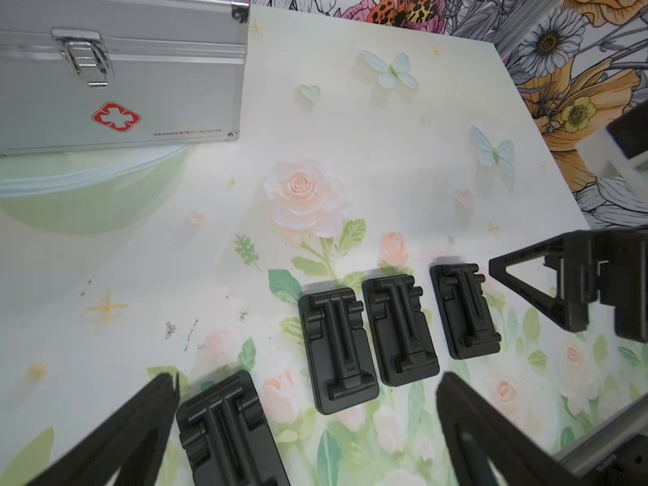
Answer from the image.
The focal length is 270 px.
Which object, the point at <122, 345> or the point at <454, 366>, has more distance to the camera? Answer in a sentence. -> Seen from the camera, of the point at <122, 345> and the point at <454, 366> the further one is the point at <454, 366>.
i need the depth for the point at <359, 295>
Answer in a sentence. -> Looking through the camera, the point at <359, 295> is about 13.7 inches away.
Range to the point at <403, 175>? Answer in a sentence. -> Along the camera's viewing axis, the point at <403, 175> is 17.3 inches out.
How much further away from here is the point at <604, 113> than the point at <38, 401>? Answer in a sentence. -> Relative to the point at <38, 401>, the point at <604, 113> is further back by 13.6 inches.
How far from the point at <604, 113> is the point at <38, 401>? Answer in a sentence. -> The Euclidean distance from the point at <38, 401> to the point at <604, 113> measures 36.7 inches.
What's the camera's distance to the point at <509, 111>? Answer in a sentence. -> Looking through the camera, the point at <509, 111> is about 23.8 inches away.
